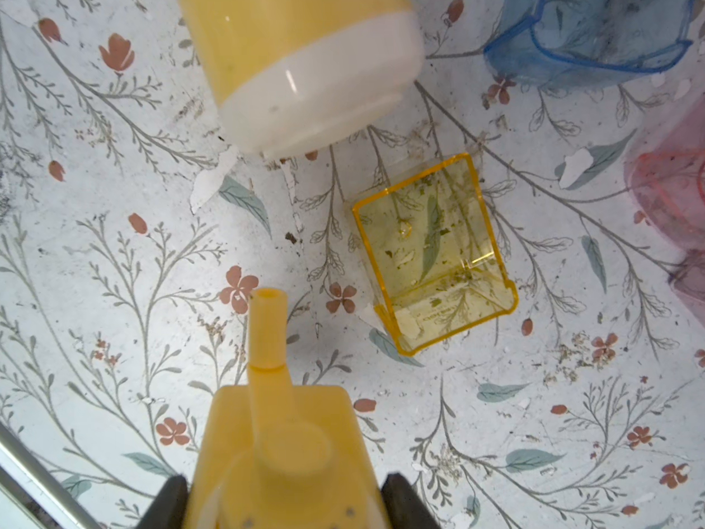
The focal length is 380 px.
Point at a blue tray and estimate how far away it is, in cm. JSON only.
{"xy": [598, 12], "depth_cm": 14.5}
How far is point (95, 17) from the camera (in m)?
0.139
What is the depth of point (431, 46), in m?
0.146
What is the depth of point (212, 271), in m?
0.166
